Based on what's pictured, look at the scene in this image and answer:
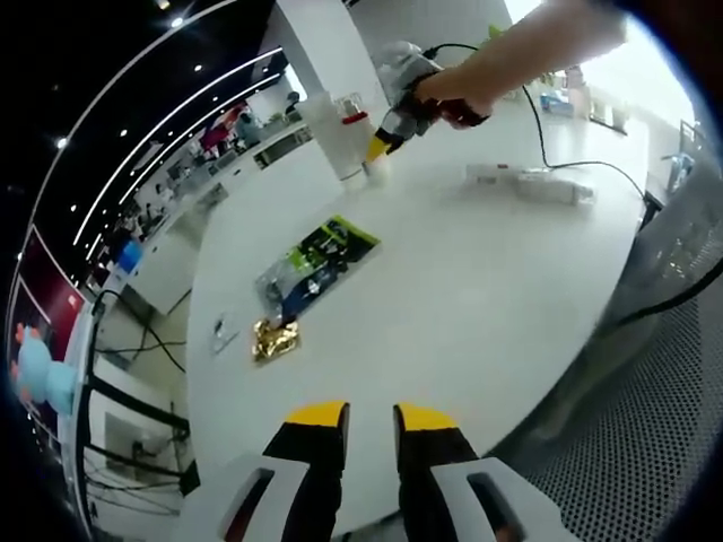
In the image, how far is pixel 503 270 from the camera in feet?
0.656

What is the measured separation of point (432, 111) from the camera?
0.246m

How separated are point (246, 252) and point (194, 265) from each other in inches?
96.18

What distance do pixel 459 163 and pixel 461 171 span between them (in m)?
0.033

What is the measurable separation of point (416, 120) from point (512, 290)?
249 mm

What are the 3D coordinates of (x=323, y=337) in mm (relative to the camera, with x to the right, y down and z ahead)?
(-48, 41, 226)

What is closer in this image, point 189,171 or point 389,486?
point 389,486

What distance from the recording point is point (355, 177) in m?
0.363

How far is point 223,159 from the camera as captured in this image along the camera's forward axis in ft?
9.705

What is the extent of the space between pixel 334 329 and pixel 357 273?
69mm

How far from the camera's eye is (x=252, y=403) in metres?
0.205

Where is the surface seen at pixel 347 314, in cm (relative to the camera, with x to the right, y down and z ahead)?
(-2.5, 2.0, 23.3)

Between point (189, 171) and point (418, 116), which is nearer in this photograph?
point (418, 116)

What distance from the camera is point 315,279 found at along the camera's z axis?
0.274 metres

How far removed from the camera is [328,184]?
1.489 ft

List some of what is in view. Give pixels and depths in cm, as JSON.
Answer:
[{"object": "tabletop", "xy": [475, 294], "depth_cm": 19.7}, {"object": "flat glossy green-and-black packet", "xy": [313, 262], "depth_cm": 29.5}, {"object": "crumpled gold foil wrapper", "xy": [272, 338], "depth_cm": 24.4}, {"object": "bottle", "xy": [357, 132], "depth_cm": 30.9}]

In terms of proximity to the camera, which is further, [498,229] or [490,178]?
[490,178]

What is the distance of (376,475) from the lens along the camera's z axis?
13.6 cm
